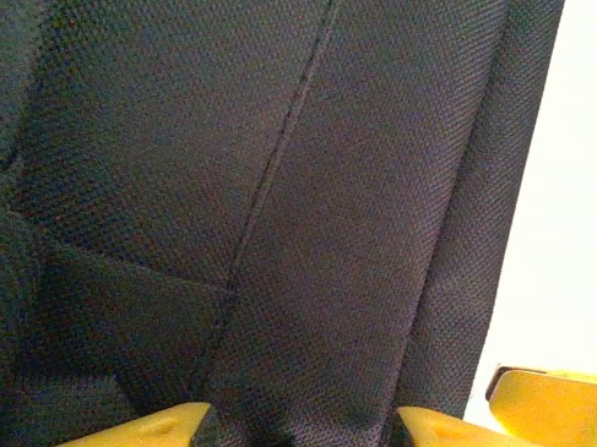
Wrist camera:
Give the depth of the spot at [412, 325] relative to the camera.
Answer:
About 4.6 inches.
I want to know how far the spot at [372, 397] is from the spot at [506, 385].
Answer:
About 2.2 inches.
Which is the more distant of the spot at [506, 385] and the spot at [535, 241]?
Answer:
The spot at [535, 241].
Please report the distance between the lens and the spot at [212, 142].
Answer:
About 3.9 inches.
How far would I have to move to get from the spot at [440, 385] to the spot at [535, 241] in a straight line?
Answer:
About 7.5 inches.
Camera distance of the spot at [414, 92]?
Answer:
About 4.7 inches.
